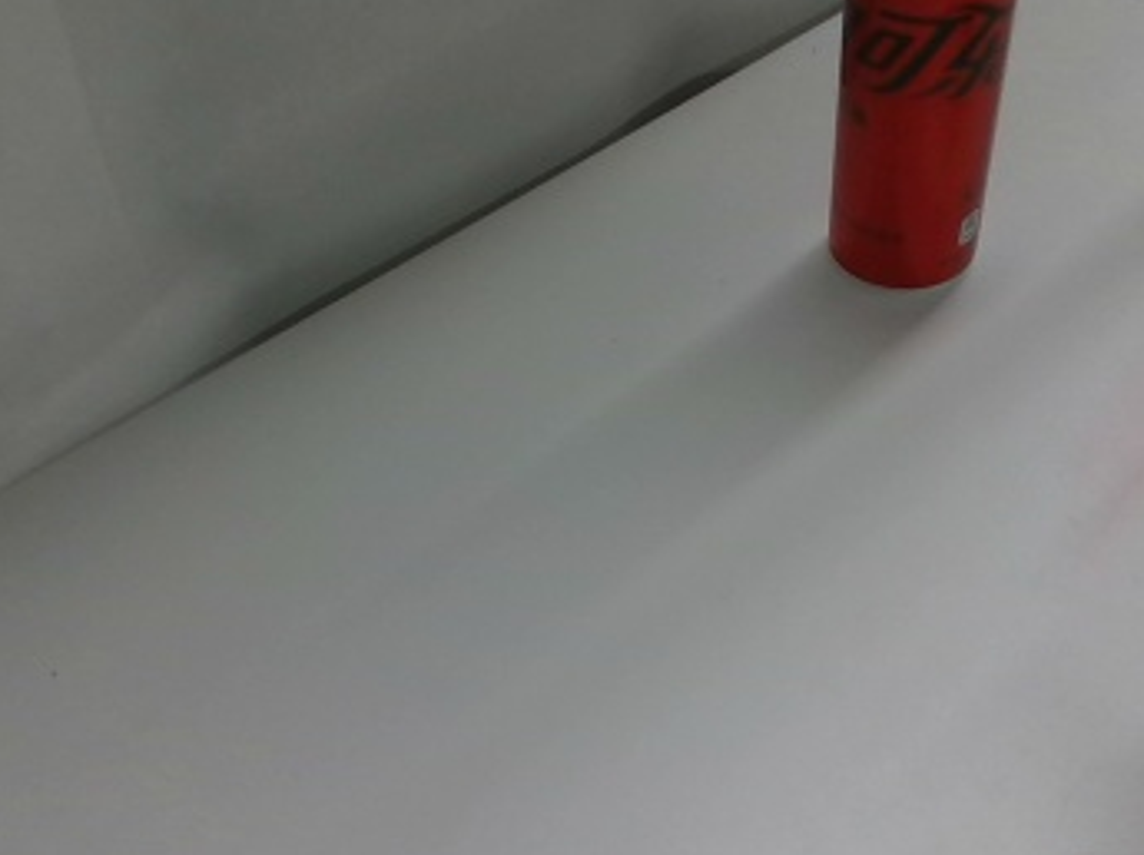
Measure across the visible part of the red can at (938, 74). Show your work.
Physical size ≈ 5.1 cm
Endpoints: (839, 67), (1001, 80)
Size in pixels = √((1001 − 839)² + (80 − 67)²) = 163 px
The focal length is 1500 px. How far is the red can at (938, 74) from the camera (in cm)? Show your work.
Distance = focal length × physical size / size in pixels = 1500 × 5.1 / 163 = 46.9 cm
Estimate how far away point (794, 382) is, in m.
0.50
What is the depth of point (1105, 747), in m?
0.41
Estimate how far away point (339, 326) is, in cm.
54.4
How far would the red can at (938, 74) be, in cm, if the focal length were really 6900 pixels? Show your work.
Distance = focal length × physical size / size in pixels = 6900 × 5.1 / 163 = 215.9 cm
